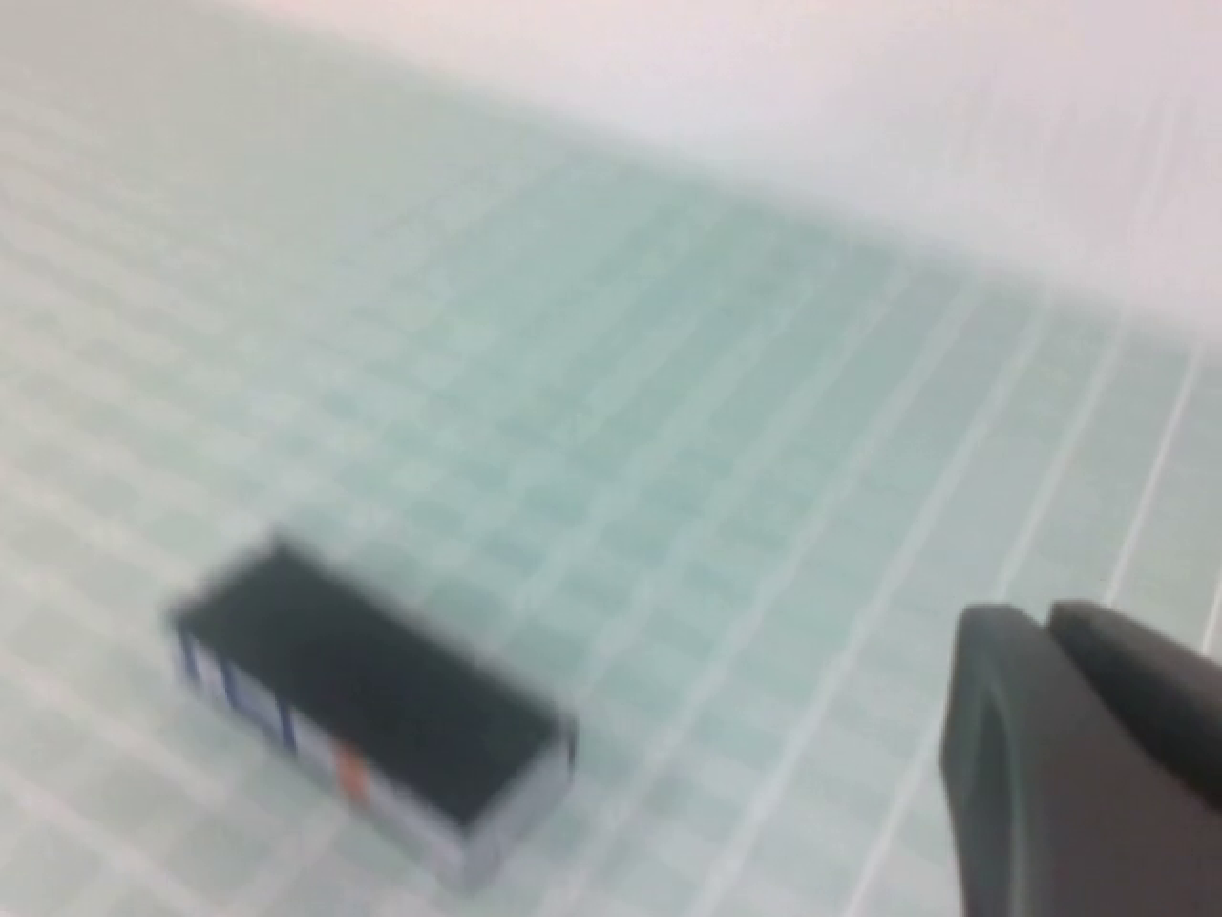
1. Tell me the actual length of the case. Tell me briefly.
Somewhere around 18.5 cm.
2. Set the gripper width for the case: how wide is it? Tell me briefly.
7.8 cm or so.
